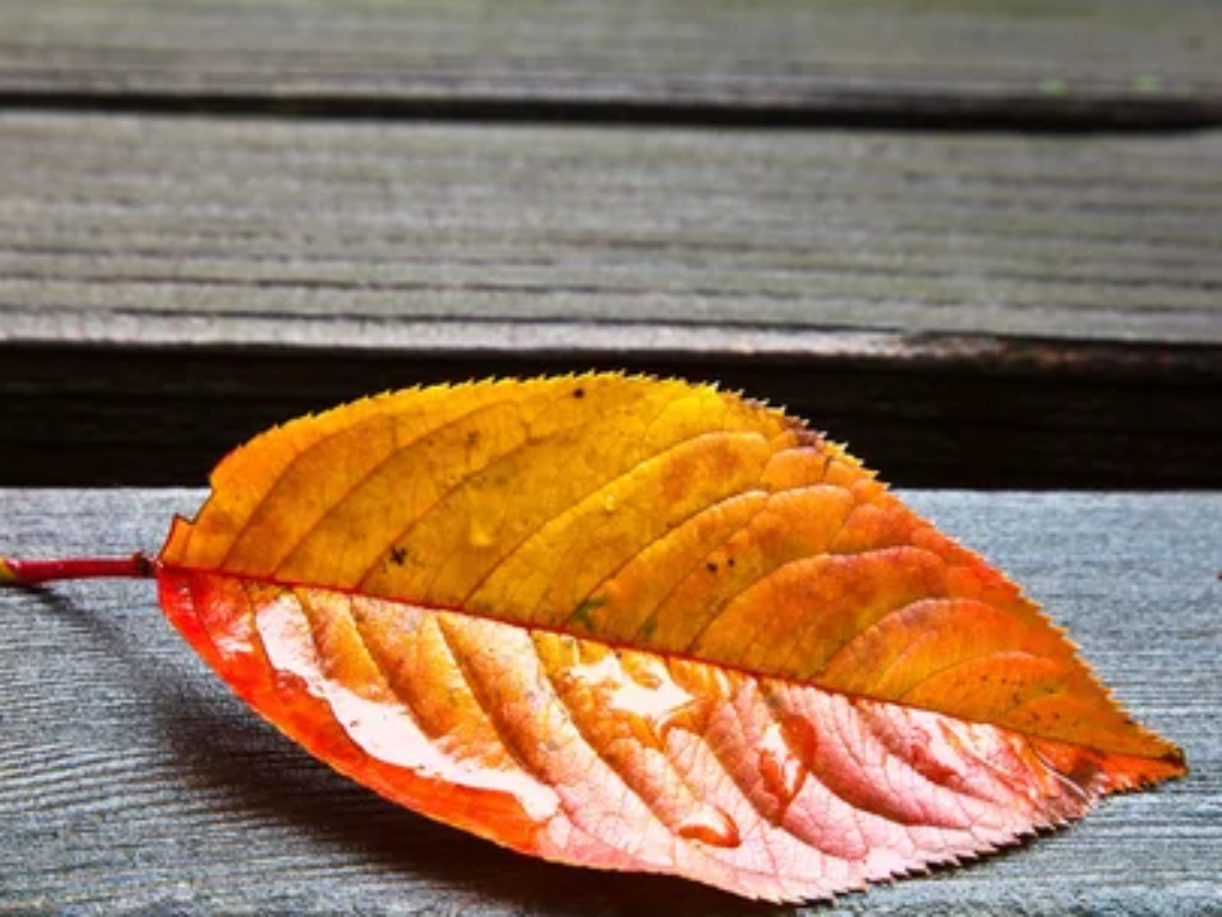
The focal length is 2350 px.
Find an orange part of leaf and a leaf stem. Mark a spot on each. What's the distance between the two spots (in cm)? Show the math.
Orange part of leaf: pixel (638, 637), depth ≈ 17.7 cm
Leaf stem: pixel (67, 568), depth ≈ 19.2 cm
Offset across the image ≈ 4.7 cm
Depth offset = 19.2 - 17.7 = 1.5 cm
Distance = √(offset across the image² + depth offset²) = √(4.7² + 1.5²) = 4.9 cm
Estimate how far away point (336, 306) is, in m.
0.237
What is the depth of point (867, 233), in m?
0.255
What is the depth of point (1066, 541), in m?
0.206
